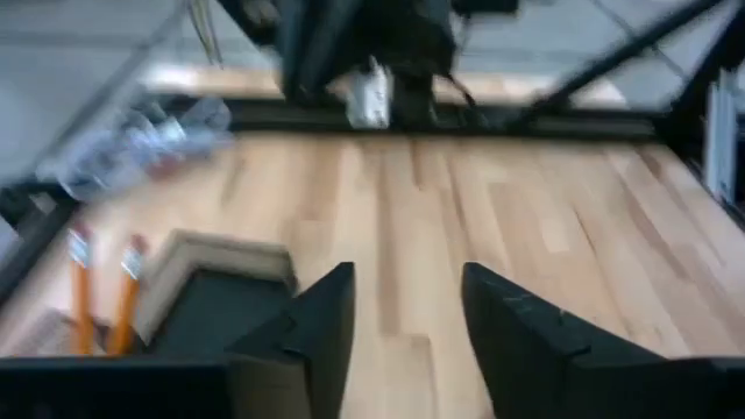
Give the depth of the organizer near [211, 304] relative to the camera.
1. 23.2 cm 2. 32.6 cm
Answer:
2.
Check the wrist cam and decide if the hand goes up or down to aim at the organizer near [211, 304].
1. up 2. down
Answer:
2.
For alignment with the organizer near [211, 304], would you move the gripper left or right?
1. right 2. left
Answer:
2.
